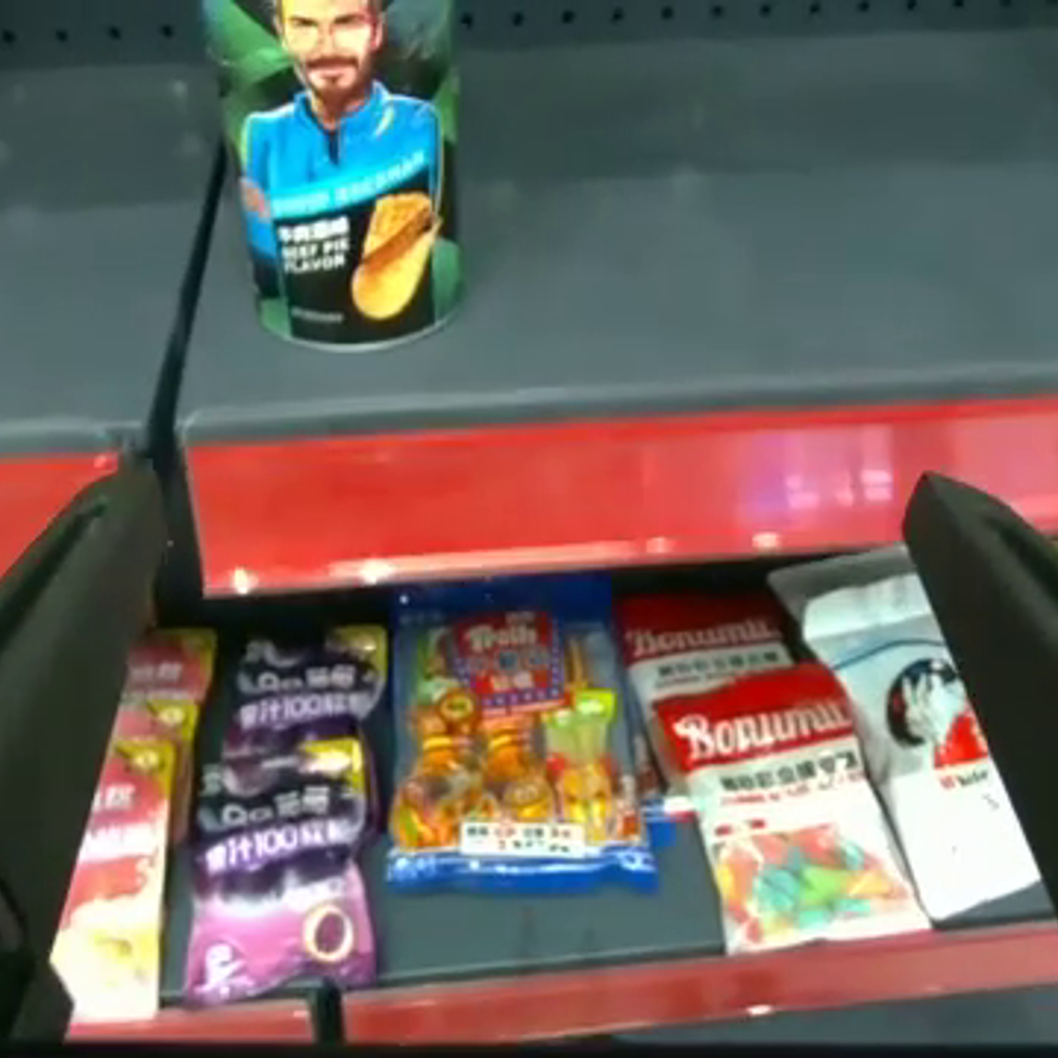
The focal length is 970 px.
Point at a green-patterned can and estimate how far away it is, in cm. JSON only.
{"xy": [336, 69], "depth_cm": 23.1}
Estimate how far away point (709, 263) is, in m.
0.319
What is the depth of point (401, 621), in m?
0.684
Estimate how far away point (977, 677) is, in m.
0.112
